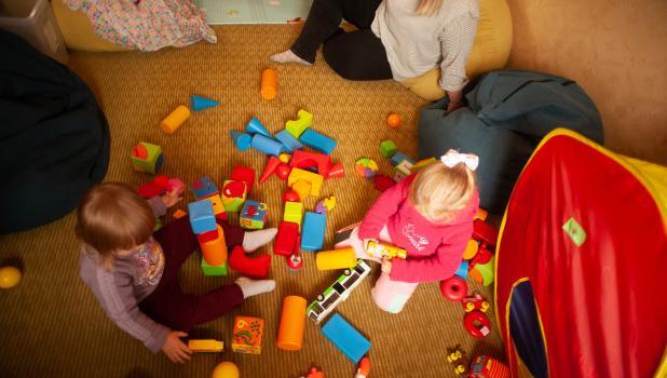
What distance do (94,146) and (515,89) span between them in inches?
49.2

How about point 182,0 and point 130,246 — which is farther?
point 182,0

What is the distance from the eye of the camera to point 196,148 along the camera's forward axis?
144 cm

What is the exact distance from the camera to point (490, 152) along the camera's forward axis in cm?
132

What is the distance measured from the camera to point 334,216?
1353 millimetres

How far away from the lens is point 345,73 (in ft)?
5.49

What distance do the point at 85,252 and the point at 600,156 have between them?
102 centimetres

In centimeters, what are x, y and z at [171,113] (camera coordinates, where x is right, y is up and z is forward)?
(-54, 25, 148)

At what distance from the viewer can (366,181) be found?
4.71 feet

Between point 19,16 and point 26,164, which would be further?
point 19,16

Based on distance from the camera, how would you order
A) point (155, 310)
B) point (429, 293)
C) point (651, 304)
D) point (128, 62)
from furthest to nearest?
point (128, 62)
point (429, 293)
point (155, 310)
point (651, 304)

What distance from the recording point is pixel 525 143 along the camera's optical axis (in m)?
1.31

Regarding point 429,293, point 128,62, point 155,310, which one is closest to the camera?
point 155,310

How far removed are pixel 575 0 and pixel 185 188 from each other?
1.36m

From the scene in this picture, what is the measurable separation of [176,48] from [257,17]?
0.37 metres

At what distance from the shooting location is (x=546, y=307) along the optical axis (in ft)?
3.18

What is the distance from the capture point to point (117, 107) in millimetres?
1515

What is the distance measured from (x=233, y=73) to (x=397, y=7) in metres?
0.65

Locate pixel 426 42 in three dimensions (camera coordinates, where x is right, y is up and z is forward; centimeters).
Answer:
(31, 48, 145)

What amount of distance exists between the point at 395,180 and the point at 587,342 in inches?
28.3

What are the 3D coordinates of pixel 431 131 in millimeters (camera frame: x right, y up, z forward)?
(319, 188, 1447)

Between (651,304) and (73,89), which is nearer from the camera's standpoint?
(651,304)

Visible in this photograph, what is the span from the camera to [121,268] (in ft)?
2.94
